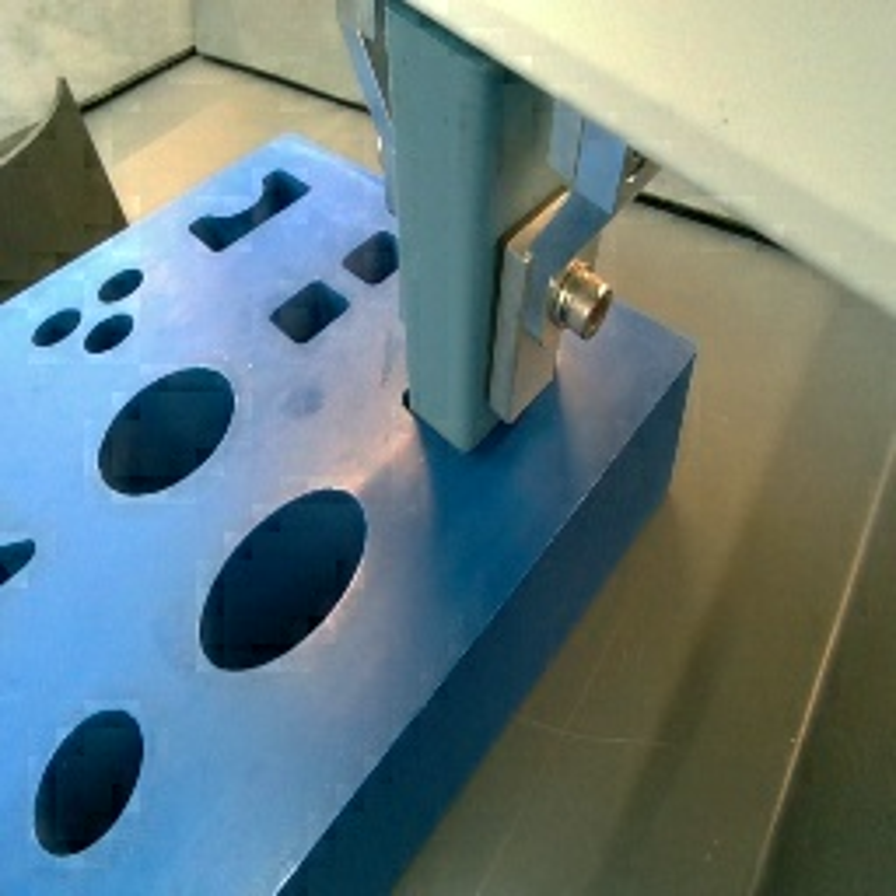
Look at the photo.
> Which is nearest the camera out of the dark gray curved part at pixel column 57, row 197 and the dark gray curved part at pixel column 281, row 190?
The dark gray curved part at pixel column 281, row 190
